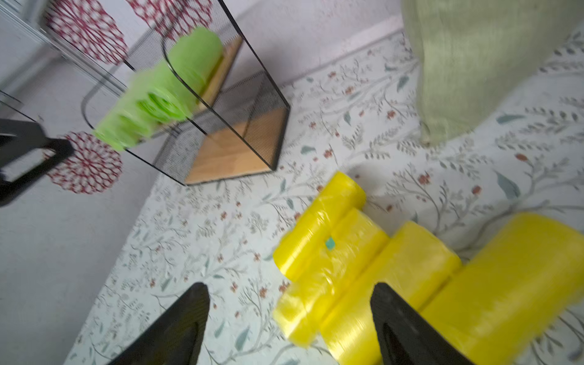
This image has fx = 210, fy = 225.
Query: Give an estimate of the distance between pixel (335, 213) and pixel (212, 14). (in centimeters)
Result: Approx. 51 cm
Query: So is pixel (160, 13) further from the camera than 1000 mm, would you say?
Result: No
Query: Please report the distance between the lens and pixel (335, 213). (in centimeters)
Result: Approx. 25 cm
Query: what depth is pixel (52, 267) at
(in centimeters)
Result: Approx. 53 cm
